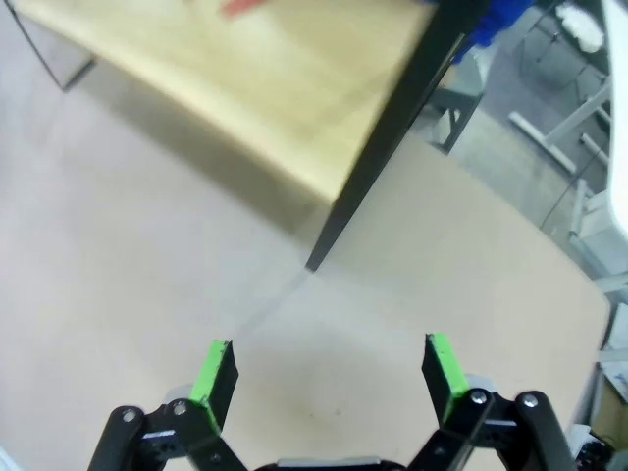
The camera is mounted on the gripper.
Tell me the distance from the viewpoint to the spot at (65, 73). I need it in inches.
Roughly 14.8 in.

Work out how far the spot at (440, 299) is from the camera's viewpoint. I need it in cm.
About 35.7 cm from the camera.

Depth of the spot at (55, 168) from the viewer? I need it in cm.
About 34.3 cm from the camera.

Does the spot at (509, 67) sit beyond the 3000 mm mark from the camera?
No.

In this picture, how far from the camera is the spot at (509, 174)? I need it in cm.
About 142.0 cm from the camera.

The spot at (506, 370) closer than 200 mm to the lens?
No.

